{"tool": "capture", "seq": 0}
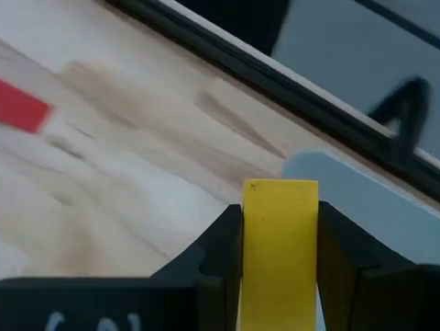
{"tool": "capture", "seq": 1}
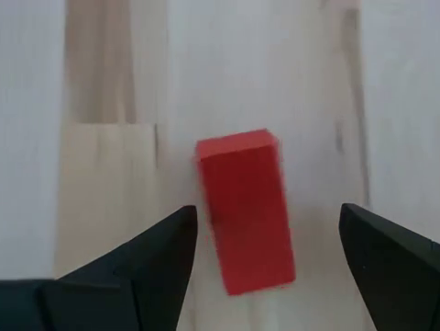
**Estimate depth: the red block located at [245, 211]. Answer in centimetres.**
Depth: 10.0 centimetres.

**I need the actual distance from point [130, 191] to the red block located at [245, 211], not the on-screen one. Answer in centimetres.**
4.7 centimetres

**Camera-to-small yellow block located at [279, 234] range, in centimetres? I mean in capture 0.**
About 9.5 centimetres from the camera.

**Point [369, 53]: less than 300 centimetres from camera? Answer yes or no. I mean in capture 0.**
yes

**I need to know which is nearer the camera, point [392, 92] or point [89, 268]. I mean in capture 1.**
That's point [89, 268].

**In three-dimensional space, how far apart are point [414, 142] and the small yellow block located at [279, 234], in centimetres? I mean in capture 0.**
I'd say 22.0 centimetres.

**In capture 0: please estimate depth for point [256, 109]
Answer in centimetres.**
28.8 centimetres, roughly.

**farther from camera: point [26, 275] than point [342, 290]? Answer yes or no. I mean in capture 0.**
yes

